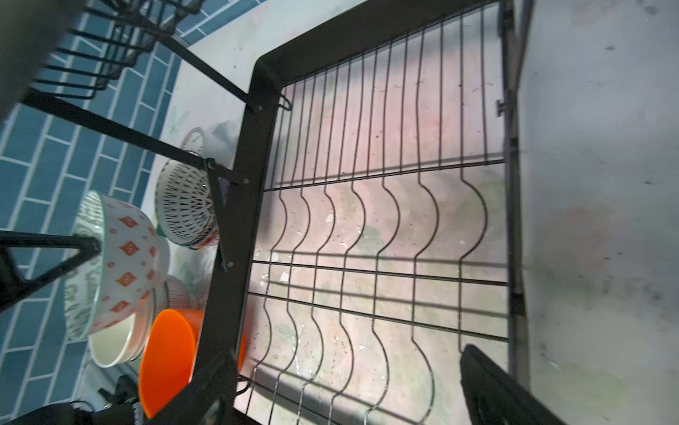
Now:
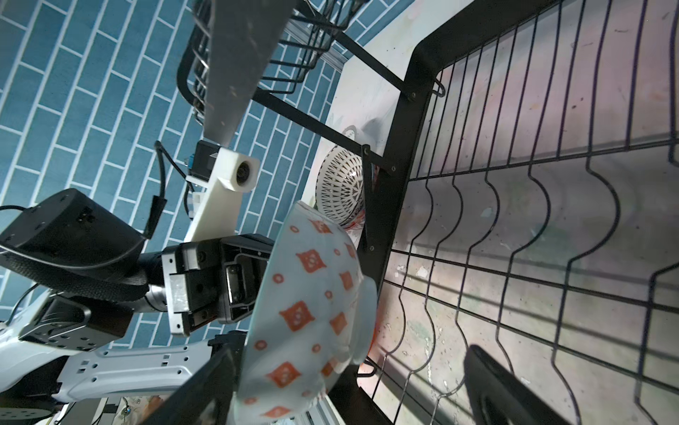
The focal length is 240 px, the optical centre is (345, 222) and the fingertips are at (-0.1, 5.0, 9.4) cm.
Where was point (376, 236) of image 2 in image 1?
[233, 250]
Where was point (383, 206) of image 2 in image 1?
[238, 218]
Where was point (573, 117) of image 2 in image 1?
[376, 145]
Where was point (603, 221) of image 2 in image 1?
[394, 221]
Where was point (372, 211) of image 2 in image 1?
[226, 225]
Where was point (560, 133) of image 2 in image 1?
[368, 157]
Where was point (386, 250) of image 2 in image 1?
[246, 262]
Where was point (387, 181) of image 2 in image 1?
[240, 193]
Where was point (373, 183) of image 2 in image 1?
[224, 197]
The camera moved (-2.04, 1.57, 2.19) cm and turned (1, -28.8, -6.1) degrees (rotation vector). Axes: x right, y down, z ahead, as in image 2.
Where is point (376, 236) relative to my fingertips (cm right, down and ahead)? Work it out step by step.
Match in image 1: (233, 250)
Lens distortion: small
Corrected for the turn = (233, 250) rotated by (-1, 28.8, 6.1) degrees = (358, 247)
Shift in x = 358 - 376 = -18 px
Pixels from centre = 358 - 345 = 13 px
Depth = (focal length · move right - pixels from centre · move ahead) / shift = (240 · (-2.04) - 13 · 2.19) / (-18) = (-489.6 - 28.47) / (-18) = -518.07 / (-18) = 28.8 cm
Right of the camera = (x - centre x) · depth / focal length = (376 - 345) · 28.8 / 240 = 3.7 cm
Down from the camera = (y - centre y) · depth / focal length = (236 - 222) · 28.8 / 240 = 1.7 cm
Offset = (right, down, depth) - fingertips = (3.7, 1.7, 28.8) - (-0.1, 5.0, 9.4) = (3.8, -3.3, 19.4) cm
Would closing now pinch that exact spot? no
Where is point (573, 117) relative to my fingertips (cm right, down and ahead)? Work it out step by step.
Match in image 1: (376, 145)
Lens distortion: small
Corrected for the turn = (376, 145) rotated by (-1, 28.8, 6.1) degrees = (530, 144)
Shift in x = 530 - 573 = -43 px
Pixels from centre = 530 - 345 = 185 px
Depth = (focal length · move right - pixels from centre · move ahead) / shift = (240 · (-2.04) - 185 · 2.19) / (-43) = (-489.6 - 405.15) / (-43) = -894.75 / (-43) = 20.8 cm
Right of the camera ≈ 19.8 cm
Down from the camera ≈ -8.6 cm
Offset = (right, down, depth) - fingertips = (19.8, -8.6, 20.8) - (-0.1, 5.0, 9.4) = (19.9, -13.6, 11.4) cm
Would closing now pinch that exact spot? no
